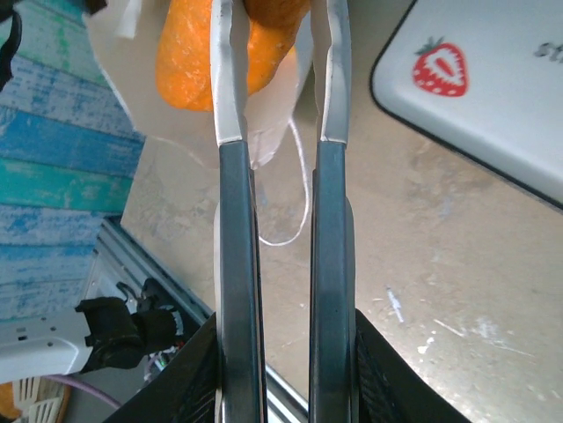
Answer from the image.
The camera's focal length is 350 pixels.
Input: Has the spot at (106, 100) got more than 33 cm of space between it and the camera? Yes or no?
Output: Yes
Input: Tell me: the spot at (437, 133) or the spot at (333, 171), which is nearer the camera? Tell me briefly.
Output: Closer: the spot at (333, 171)
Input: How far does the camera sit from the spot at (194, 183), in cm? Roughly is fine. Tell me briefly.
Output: About 55 cm from the camera.
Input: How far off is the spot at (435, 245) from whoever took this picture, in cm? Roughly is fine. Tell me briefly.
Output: 32 cm from the camera.
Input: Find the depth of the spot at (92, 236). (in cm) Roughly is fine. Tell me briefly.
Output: Approximately 72 cm.
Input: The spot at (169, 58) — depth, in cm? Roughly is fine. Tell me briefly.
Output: It's 18 cm away.
